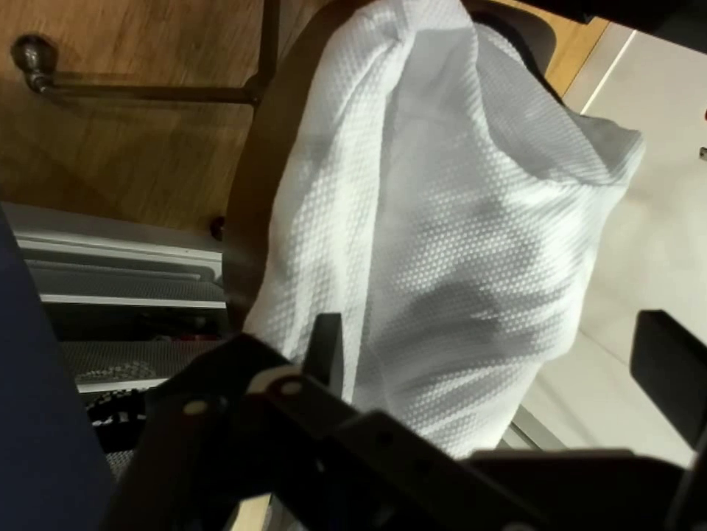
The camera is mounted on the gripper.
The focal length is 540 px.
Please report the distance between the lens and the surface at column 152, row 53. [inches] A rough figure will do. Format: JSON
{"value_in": 34}
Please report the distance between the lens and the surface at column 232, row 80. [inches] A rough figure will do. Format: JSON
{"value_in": 38}
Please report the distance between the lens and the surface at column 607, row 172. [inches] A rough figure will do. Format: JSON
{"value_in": 10}
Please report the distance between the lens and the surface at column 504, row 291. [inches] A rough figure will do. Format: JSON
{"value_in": 8}
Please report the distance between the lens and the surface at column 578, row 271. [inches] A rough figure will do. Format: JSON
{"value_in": 9}
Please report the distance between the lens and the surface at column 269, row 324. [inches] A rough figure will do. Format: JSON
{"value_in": 7}
